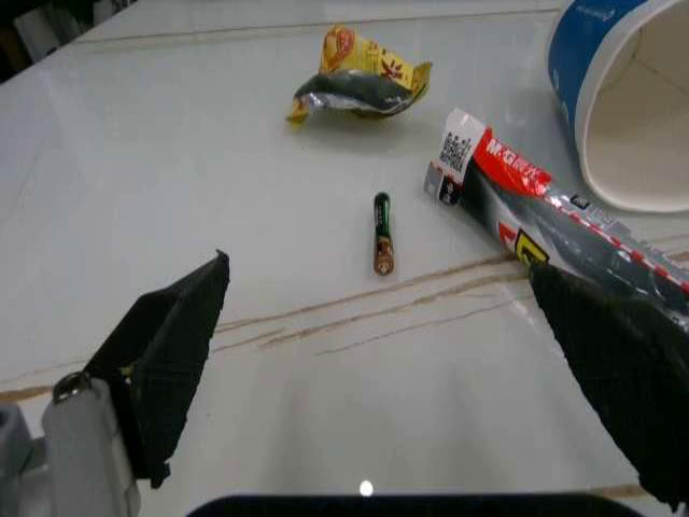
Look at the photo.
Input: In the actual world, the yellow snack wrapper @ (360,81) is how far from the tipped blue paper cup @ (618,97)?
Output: About 150 millimetres apart.
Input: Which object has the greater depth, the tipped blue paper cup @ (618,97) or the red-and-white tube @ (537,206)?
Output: It's the tipped blue paper cup.
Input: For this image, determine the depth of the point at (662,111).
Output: Close to 183 millimetres.
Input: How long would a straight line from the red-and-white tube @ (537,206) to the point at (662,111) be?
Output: That's roughly 90 millimetres.
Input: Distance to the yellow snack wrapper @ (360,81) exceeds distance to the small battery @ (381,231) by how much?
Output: 49 millimetres more distance.
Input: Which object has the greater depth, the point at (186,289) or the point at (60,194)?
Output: I think the point at (60,194).
